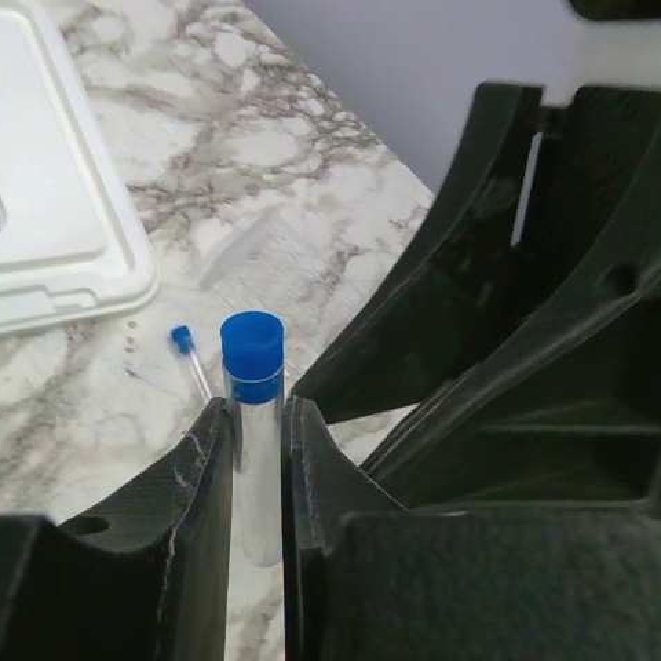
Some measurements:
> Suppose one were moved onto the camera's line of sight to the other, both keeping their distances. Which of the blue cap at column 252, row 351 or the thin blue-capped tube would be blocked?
the thin blue-capped tube
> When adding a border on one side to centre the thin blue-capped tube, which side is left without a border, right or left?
right
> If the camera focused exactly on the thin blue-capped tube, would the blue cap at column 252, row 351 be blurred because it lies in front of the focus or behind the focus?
in front of the focus
